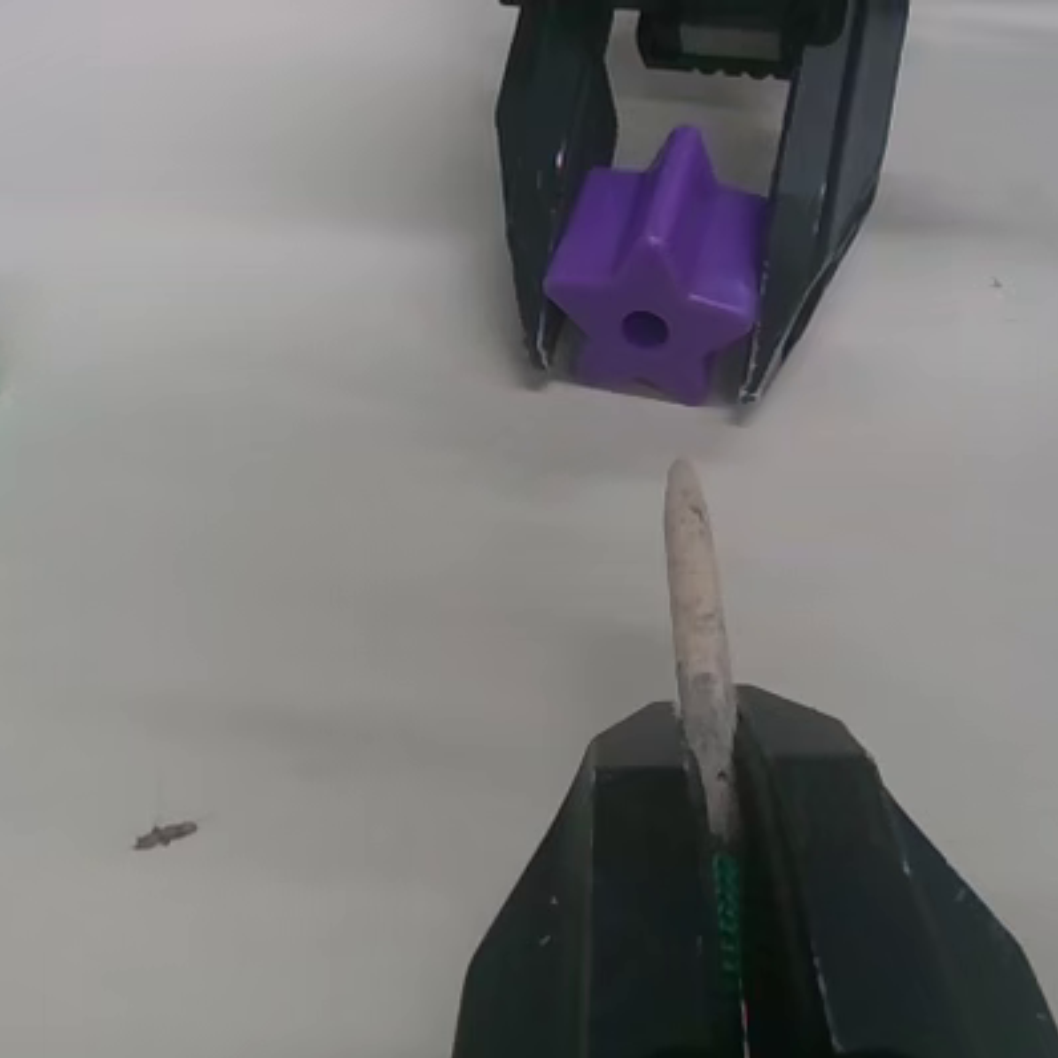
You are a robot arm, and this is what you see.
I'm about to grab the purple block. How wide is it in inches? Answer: 1.2 inches
